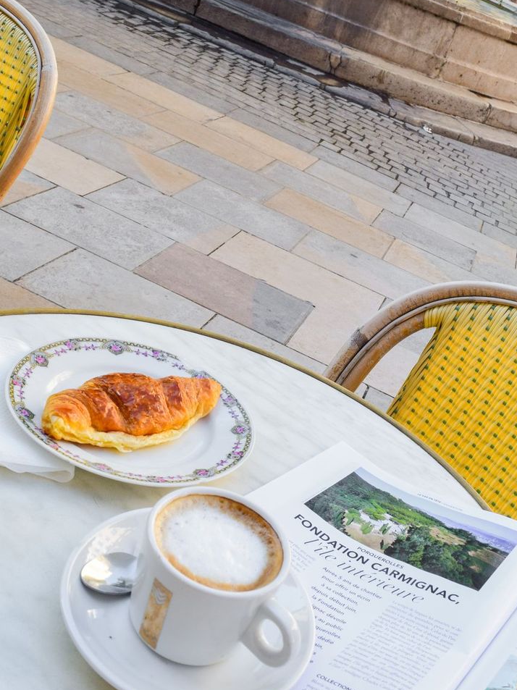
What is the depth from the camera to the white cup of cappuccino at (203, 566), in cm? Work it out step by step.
Edges: (202, 487), (202, 667)
Real size across the view ≈ 17.2 cm
Size in the image = 667 - 487 = 180 px
Focal length ≈ 900 px
Depth = focal length × real size / size in the image = 900 × 17.2 / 180 = 86.0 cm
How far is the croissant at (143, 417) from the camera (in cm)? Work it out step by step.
Edges: (41, 413), (211, 412)
Real size across the view ≈ 21.9 cm
Size in the image = √((211 - 41)² + (413 - 412)²) = 170 px
Depth = focal length × real size / size in the image = 900 × 21.9 / 170 = 115.9 cm
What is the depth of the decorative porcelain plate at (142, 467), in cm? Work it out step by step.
Edges: (6, 379), (252, 447)
Real size across the view ≈ 34.2 cm
Size in the image = √((252 - 6)² + (447 - 379)²) = 255 px
Depth = focal length × real size / size in the image = 900 × 34.2 / 255 = 120.7 cm
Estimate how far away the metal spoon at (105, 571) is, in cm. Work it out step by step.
Edges: (79, 574), (136, 574)
Real size across the view ≈ 5.8 cm
Size in the image = 136 - 79 = 57 px
Depth = focal length × real size / size in the image = 900 × 5.8 / 57 = 91.6 cm
